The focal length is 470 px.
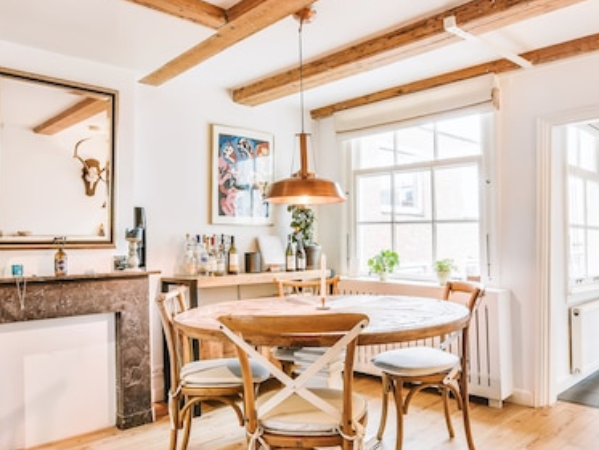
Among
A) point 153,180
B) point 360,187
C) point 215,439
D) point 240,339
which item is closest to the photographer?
point 240,339

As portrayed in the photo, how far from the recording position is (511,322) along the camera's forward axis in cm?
343

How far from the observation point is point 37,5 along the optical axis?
251 centimetres

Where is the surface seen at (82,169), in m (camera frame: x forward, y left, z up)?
(3.16, 1.41, 0.35)

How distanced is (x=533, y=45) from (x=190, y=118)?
2557mm

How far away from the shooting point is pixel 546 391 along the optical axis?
3278 mm

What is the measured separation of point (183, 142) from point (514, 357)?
9.87 feet

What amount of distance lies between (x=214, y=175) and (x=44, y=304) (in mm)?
1654

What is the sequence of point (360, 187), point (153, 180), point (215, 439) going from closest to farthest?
point (215, 439), point (153, 180), point (360, 187)

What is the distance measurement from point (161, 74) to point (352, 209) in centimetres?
211

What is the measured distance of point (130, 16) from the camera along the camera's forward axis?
2642mm

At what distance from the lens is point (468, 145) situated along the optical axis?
392cm

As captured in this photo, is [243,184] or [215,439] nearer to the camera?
[215,439]

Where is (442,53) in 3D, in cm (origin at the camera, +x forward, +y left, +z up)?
(341, -100, 119)

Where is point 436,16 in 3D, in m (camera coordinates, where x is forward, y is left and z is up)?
(2.80, -0.78, 1.18)

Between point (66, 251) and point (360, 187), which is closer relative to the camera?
point (66, 251)

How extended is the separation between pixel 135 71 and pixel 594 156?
4.07 m

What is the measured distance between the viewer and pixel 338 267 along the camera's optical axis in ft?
15.3

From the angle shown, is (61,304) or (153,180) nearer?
(61,304)

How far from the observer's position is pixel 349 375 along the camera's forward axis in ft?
5.40

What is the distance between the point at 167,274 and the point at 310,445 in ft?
7.51

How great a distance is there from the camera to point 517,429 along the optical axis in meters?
2.87

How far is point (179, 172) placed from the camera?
3785mm
